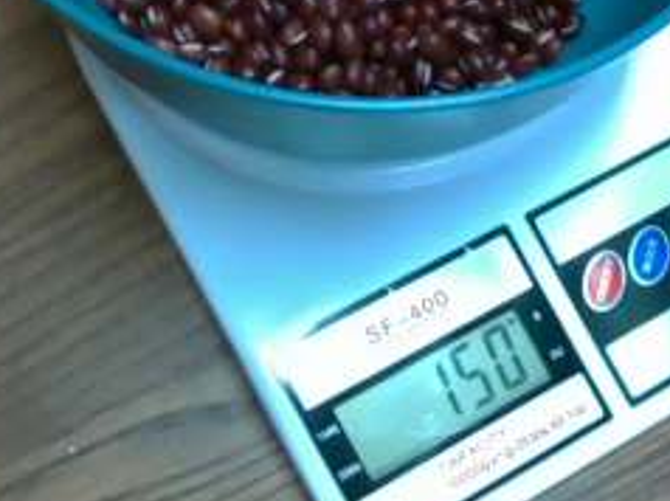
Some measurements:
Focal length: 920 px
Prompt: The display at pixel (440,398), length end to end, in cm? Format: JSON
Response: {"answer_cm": 5.1}

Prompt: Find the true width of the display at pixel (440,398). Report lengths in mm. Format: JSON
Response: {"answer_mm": 21}

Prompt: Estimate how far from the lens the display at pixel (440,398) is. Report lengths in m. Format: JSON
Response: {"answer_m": 0.223}

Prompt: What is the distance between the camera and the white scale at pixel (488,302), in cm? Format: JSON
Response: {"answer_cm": 22.7}

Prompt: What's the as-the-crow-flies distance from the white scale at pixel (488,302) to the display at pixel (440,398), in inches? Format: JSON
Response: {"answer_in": 1.1}

